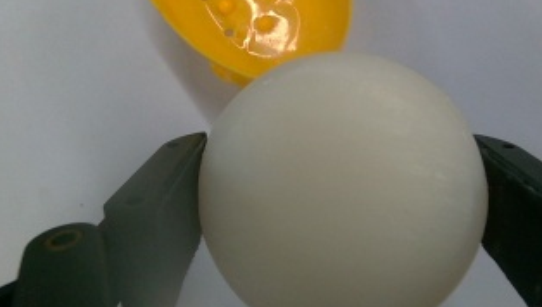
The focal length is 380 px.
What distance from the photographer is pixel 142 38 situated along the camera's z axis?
0.21 metres

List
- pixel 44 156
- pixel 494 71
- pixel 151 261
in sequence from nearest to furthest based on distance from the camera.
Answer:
pixel 151 261
pixel 494 71
pixel 44 156

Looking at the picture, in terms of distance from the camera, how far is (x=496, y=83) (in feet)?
0.58

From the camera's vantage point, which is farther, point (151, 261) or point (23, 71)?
point (23, 71)

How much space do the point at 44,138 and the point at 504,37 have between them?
9.69 inches

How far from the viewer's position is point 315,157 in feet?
0.25

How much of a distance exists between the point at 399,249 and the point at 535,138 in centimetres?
14.0

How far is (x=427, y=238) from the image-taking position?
74 mm

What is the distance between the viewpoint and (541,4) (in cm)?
17.9

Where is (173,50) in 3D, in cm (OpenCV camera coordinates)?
(-5.3, -5.6, 20.7)

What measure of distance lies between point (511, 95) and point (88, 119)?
217mm

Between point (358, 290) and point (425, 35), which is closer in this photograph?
point (358, 290)

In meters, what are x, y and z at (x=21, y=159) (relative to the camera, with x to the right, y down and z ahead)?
(-0.129, 0.003, 0.207)

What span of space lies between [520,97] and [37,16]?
0.27 meters

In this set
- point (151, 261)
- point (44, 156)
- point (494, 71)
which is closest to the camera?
point (151, 261)

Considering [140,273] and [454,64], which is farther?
[454,64]

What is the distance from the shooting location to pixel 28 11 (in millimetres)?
226

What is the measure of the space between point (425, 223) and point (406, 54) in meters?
0.14

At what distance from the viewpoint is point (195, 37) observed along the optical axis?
0.550ft

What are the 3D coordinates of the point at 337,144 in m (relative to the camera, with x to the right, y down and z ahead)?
(0.013, -0.002, 0.074)

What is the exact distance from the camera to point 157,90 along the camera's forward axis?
0.669 ft

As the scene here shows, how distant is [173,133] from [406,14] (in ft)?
0.45

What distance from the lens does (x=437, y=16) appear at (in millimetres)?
188
